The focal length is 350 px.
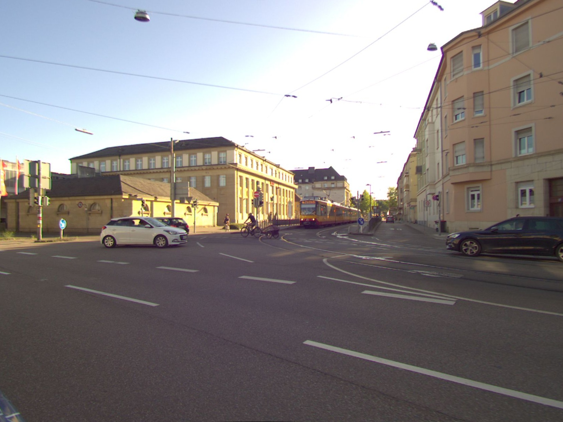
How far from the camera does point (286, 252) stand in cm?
1382

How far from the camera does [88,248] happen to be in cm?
1651

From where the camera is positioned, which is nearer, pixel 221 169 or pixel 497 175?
pixel 497 175

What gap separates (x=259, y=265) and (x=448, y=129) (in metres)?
24.5

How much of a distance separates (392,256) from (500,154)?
1807cm

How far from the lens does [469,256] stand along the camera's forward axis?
12617 millimetres

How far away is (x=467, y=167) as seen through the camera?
26755mm

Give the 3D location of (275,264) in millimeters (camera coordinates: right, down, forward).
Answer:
(-192, 1501, 10022)

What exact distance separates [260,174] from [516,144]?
48.3m

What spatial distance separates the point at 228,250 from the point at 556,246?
1133 cm

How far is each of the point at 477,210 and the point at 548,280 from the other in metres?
21.5

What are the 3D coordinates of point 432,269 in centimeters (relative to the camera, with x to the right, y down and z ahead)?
(387, 146, 924)

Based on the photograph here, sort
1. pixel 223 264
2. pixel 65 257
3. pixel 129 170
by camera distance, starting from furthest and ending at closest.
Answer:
pixel 129 170 > pixel 65 257 > pixel 223 264

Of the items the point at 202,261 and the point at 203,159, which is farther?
the point at 203,159

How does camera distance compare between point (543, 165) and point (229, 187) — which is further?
point (229, 187)

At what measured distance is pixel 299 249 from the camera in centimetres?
1500

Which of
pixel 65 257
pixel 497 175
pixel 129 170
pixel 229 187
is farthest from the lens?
pixel 129 170

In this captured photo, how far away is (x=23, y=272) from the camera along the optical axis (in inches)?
361

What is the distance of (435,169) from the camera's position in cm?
3981

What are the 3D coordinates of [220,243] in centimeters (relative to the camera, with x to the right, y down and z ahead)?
(-324, 169, 1829)

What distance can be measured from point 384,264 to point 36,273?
31.0 feet

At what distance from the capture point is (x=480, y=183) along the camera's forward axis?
26909mm

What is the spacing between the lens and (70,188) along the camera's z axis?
3634 centimetres
